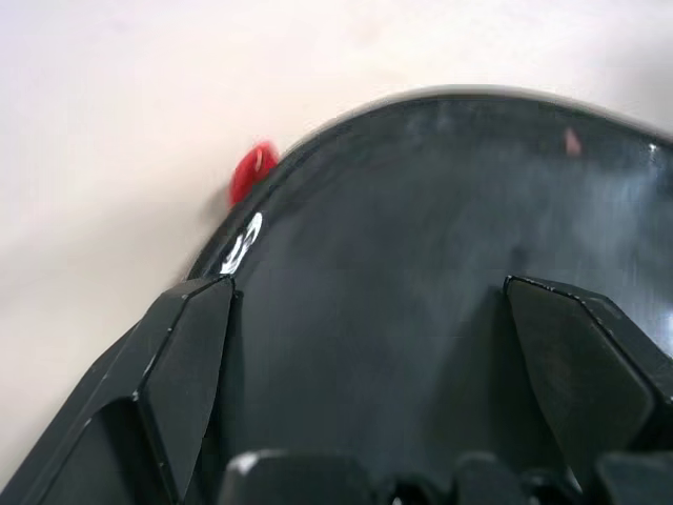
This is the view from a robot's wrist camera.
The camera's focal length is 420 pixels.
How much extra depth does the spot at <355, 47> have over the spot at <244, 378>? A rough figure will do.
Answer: Depth difference is 9 cm.
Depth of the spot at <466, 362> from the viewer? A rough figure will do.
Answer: Depth: 10 cm.
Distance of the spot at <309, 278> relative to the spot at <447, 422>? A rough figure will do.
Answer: Roughly 5 cm in a straight line.
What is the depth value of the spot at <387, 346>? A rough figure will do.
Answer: It's about 10 cm away.
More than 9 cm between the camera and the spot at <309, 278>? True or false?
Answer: True.
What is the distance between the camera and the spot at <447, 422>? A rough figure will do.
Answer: Looks like 9 cm.
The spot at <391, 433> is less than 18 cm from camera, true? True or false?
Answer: True.
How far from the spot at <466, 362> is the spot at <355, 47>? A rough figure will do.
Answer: Roughly 14 cm.
